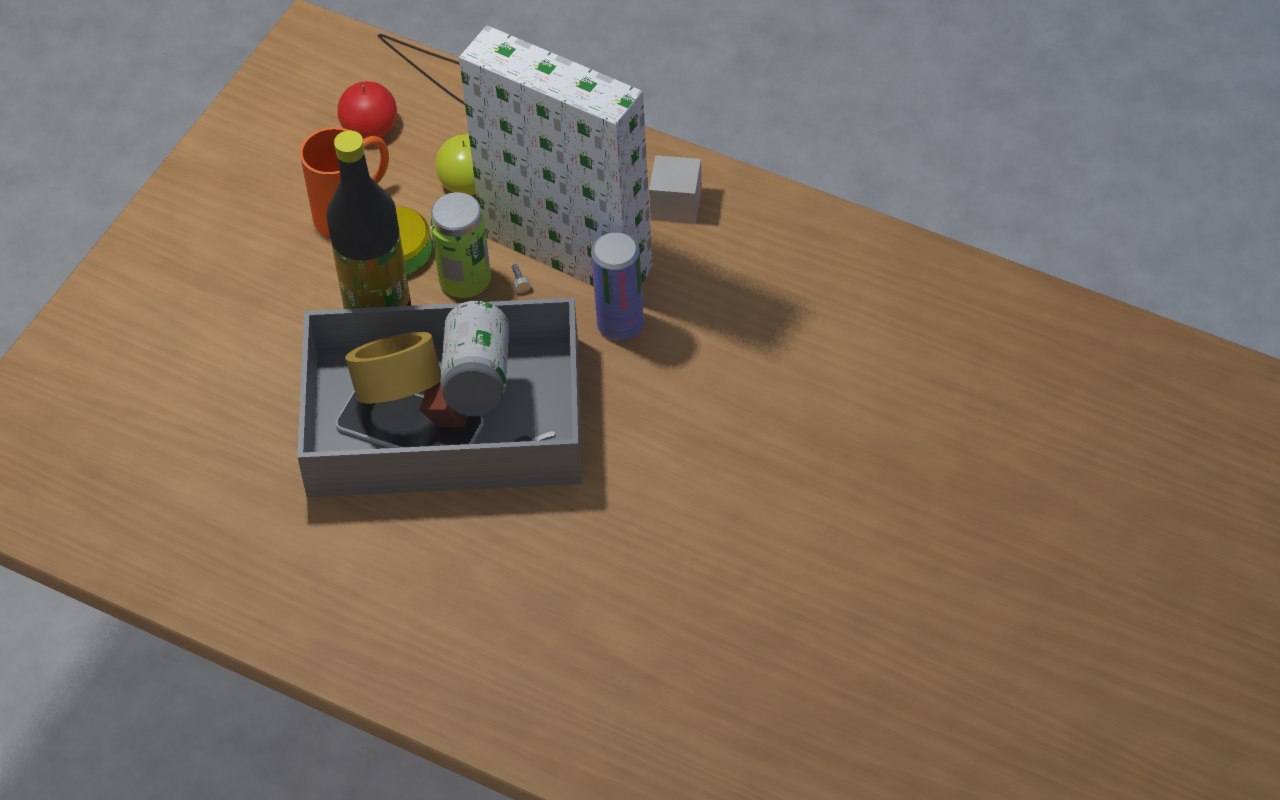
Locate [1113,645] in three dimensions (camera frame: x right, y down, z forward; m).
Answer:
(0.490, 0.254, 2.985)

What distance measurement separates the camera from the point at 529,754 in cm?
293.3

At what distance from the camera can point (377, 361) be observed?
122.36 inches

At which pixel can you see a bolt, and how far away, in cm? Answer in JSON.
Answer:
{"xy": [520, 281], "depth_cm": 328.3}

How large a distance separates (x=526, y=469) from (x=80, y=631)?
47.94 inches

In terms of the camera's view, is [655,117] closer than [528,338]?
No

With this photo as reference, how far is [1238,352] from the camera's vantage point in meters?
3.207

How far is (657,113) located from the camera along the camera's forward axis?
15.243 ft

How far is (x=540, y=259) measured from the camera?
3318 millimetres

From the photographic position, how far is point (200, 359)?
325.7 cm

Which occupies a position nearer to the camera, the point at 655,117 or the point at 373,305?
the point at 373,305

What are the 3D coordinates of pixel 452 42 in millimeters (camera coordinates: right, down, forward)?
(-309, -590, 4758)

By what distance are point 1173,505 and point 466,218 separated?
2.737 feet

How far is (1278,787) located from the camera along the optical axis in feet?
9.443

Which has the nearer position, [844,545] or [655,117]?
[844,545]

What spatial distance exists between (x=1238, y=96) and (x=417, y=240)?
181.6 cm

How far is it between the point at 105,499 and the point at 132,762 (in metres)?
0.911

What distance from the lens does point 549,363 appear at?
10.599 feet
